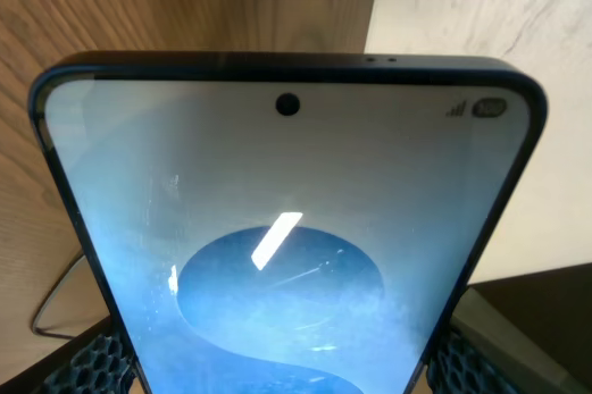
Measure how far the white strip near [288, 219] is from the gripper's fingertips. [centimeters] about 4.5 cm
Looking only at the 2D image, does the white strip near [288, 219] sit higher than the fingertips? yep
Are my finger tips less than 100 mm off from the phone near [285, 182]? yep
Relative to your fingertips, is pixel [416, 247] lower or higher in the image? higher
